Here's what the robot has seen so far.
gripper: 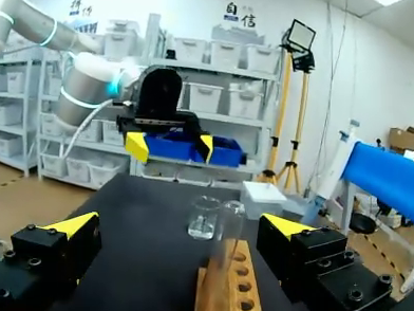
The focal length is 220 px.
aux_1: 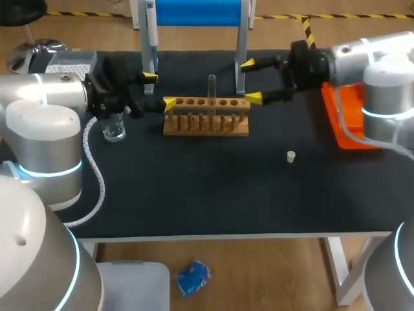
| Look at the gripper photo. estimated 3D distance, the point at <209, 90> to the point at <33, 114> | 2.06 m |
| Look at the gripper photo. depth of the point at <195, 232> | 0.47 m |
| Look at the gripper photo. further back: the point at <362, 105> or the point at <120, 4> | The point at <362, 105> |
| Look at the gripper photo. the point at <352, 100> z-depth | 2.36 m |
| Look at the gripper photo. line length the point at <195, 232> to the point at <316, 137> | 2.41 m |
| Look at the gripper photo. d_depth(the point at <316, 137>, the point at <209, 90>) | 0.62 m |
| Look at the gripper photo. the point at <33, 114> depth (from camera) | 2.00 m |
